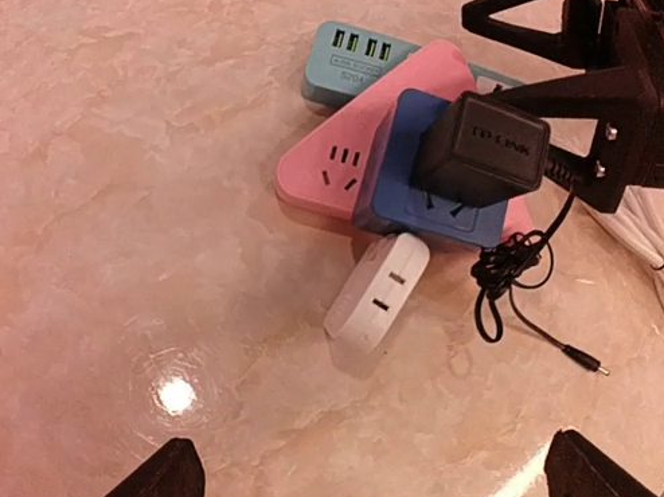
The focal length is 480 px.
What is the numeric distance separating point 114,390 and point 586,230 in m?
0.319

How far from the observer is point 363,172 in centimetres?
24.6

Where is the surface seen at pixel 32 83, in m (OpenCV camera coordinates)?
(-0.214, -0.112, 0.277)

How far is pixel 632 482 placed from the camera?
6.4 centimetres

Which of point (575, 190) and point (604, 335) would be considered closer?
point (575, 190)

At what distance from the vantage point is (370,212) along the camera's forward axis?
0.198m

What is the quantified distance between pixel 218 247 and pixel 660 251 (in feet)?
0.974

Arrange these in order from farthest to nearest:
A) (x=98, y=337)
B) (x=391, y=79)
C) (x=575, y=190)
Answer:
1. (x=391, y=79)
2. (x=98, y=337)
3. (x=575, y=190)

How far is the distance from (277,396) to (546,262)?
190mm

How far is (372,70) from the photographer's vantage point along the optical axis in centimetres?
28.2

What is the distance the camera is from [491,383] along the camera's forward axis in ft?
0.823

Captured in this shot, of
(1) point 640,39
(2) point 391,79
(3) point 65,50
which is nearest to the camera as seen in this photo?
(1) point 640,39

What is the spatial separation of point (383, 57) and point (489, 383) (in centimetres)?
20.9

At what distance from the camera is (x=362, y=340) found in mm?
191

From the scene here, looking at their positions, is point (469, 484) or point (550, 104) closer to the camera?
point (550, 104)

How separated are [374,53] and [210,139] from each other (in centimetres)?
11.7

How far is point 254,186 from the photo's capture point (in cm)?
27.6

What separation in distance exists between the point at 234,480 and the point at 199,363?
0.199ft

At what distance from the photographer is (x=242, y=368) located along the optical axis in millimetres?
232

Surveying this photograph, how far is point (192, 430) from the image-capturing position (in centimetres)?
21.4

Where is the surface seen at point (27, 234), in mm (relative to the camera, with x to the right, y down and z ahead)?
(-176, -6, 236)

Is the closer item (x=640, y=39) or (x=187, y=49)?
(x=640, y=39)

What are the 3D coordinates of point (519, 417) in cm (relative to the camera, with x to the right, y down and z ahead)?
(10.5, 9.7, 24.5)
